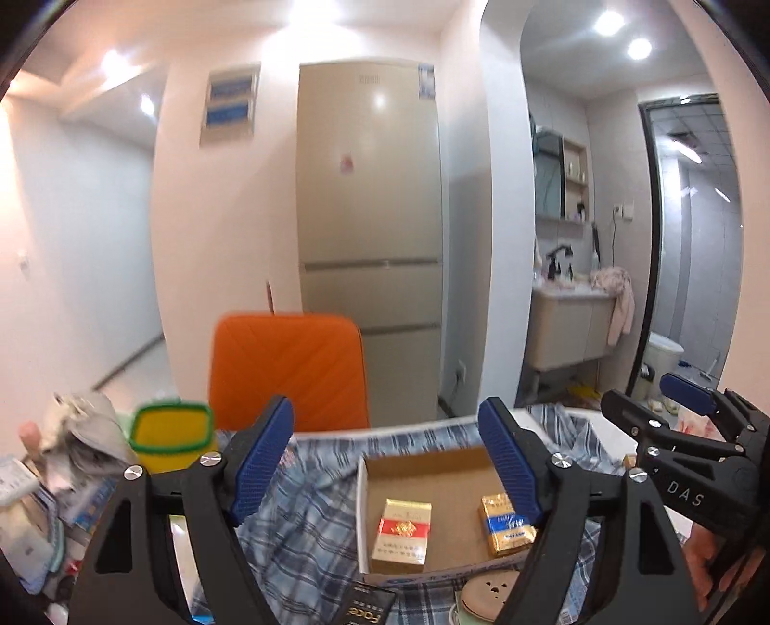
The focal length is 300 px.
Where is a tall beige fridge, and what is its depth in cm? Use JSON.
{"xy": [371, 241], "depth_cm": 98.9}
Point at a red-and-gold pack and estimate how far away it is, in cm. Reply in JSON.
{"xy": [402, 536], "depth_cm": 25.8}
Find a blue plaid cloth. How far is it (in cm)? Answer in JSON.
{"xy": [308, 529], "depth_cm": 27.3}
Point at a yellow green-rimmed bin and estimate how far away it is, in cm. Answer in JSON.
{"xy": [169, 433], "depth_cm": 34.2}
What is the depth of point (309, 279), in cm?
98.7
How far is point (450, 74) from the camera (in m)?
1.193
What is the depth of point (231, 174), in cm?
124.6
